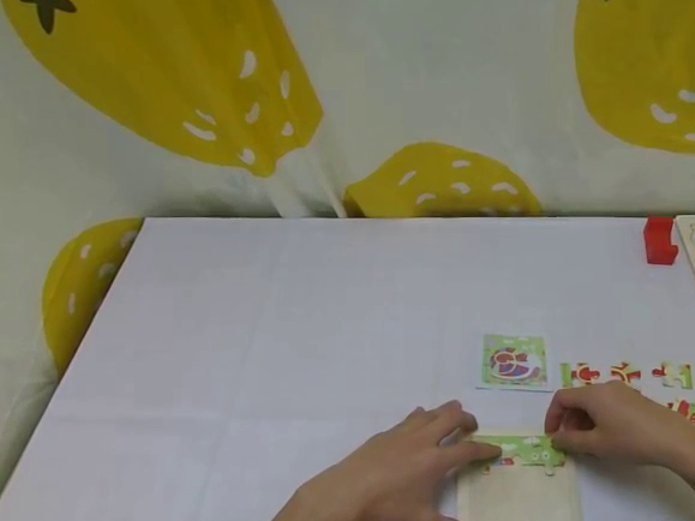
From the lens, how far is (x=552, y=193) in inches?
27.08

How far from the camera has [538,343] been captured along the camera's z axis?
1.873 ft

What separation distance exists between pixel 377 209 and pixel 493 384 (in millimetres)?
314

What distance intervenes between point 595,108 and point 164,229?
566 millimetres

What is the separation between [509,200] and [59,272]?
1.751ft

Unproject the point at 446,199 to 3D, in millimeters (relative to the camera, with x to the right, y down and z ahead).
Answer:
(129, -89, 729)

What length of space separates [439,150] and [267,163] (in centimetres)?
20.5

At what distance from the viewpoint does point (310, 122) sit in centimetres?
64.9

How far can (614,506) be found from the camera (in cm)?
44.9

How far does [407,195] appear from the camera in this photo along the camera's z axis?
0.731m

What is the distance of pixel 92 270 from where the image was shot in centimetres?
76.3

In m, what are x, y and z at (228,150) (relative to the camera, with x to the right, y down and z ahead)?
(-0.134, -0.143, 0.716)

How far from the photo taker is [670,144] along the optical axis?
59.6 cm

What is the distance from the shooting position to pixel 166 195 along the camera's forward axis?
0.789m

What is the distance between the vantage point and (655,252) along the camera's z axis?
0.617m

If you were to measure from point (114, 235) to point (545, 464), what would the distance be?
0.609 meters

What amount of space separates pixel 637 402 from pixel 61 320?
61.9 centimetres

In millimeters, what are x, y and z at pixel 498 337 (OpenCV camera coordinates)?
(163, 93, 591)
